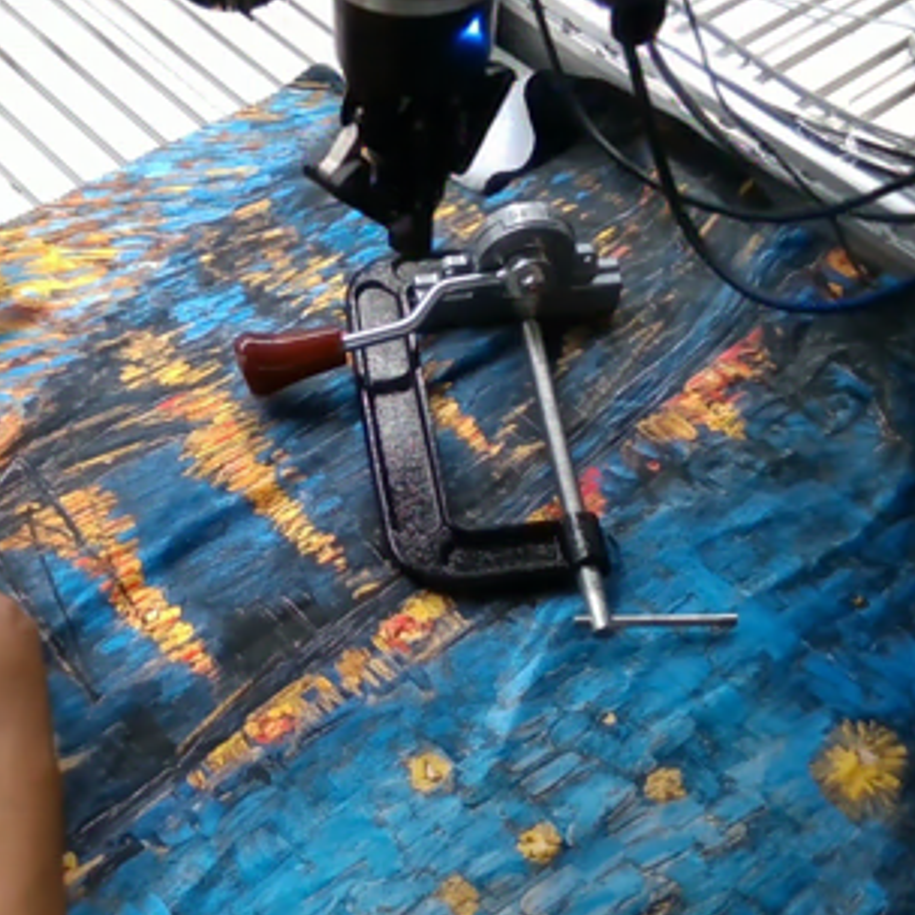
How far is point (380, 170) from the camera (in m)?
0.71
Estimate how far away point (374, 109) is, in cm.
65.3
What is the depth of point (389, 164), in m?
0.69
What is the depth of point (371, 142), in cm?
66.7
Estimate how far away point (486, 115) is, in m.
0.71
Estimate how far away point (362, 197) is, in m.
0.68
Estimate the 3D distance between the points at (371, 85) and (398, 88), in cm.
1.3
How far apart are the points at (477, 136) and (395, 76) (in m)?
0.10
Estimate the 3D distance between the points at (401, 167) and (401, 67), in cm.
7.9
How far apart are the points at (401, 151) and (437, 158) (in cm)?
2.7
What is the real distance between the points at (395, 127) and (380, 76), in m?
0.04
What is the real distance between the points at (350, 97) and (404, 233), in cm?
9.8
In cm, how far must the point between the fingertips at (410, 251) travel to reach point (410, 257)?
0.9
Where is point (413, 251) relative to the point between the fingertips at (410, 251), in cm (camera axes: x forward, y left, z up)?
-1.4, -0.1, -0.3
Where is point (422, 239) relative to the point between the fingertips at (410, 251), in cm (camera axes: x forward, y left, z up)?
-1.9, -0.6, 0.3
